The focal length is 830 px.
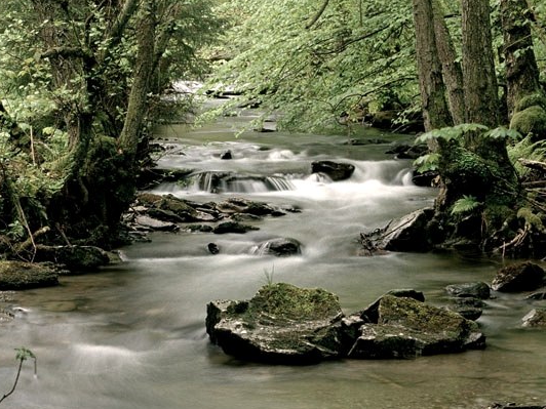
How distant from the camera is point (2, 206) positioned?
10322 millimetres

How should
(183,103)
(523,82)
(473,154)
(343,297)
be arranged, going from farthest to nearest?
(183,103) → (523,82) → (473,154) → (343,297)

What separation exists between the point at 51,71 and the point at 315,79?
4.90 meters

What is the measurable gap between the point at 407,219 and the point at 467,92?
200cm

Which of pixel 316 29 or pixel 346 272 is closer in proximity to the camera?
pixel 346 272

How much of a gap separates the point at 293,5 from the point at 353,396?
9.22 meters

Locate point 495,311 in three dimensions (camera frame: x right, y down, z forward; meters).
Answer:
(2.25, 1.08, 8.71)

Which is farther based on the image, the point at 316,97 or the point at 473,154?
the point at 316,97

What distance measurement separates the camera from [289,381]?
267 inches

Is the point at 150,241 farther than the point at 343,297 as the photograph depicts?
Yes

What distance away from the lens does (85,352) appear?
7605 mm

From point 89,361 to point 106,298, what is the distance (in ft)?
6.18

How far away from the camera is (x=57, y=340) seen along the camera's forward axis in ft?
25.5

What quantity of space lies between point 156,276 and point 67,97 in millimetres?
2611

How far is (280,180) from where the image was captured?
1644 centimetres

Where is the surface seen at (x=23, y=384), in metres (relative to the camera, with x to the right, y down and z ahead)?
(-2.04, 1.48, 6.66)

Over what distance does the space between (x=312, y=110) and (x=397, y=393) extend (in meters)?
8.87

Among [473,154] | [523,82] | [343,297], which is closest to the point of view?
[343,297]

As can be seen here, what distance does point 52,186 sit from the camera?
10658 mm

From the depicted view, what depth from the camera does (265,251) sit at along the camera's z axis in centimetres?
1169

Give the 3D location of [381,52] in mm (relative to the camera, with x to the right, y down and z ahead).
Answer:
(1962, -2770, 15187)

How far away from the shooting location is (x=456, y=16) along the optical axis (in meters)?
14.8

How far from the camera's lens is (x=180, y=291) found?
9.78 m
